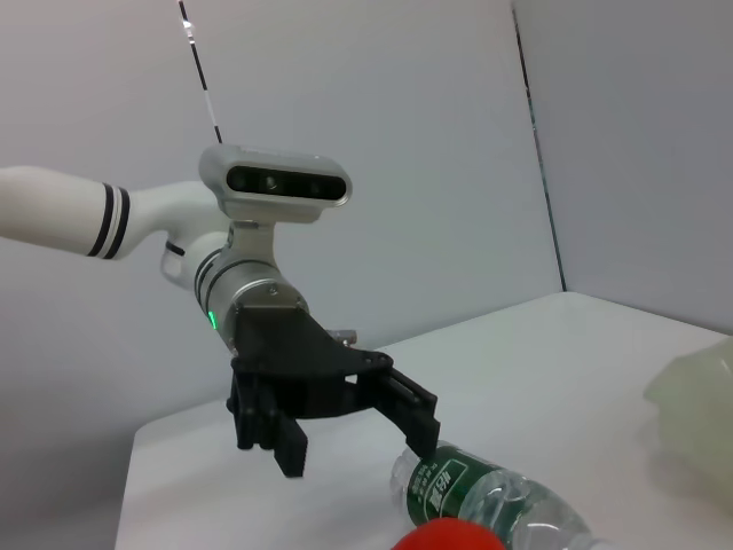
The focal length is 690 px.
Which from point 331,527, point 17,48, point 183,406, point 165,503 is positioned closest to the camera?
point 331,527

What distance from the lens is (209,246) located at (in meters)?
0.506

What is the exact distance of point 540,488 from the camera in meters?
0.396

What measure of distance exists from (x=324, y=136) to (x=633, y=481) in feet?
1.776

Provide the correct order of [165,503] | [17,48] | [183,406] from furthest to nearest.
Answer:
[183,406], [17,48], [165,503]

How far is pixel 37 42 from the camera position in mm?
759

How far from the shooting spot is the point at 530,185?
36.61 inches

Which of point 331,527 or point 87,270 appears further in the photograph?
point 87,270

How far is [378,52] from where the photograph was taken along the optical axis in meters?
0.850

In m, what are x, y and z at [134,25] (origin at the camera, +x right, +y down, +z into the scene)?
(-0.267, -0.279, 0.780)

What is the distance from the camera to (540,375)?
0.699 metres

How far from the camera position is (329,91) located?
2.769 feet

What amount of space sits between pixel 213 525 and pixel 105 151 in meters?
0.450

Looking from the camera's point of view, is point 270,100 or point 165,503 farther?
point 270,100

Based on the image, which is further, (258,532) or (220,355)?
(220,355)

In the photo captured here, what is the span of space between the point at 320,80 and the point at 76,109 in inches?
10.93

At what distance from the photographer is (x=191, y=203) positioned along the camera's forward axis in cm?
51.3

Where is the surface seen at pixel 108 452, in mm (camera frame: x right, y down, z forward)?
(-320, 212, 843)

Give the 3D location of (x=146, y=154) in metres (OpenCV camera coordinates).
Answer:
(-0.263, -0.141, 0.805)

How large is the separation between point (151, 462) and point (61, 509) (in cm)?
21.8

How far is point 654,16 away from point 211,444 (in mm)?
607

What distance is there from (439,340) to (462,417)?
0.789ft

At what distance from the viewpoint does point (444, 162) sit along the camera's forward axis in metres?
0.896
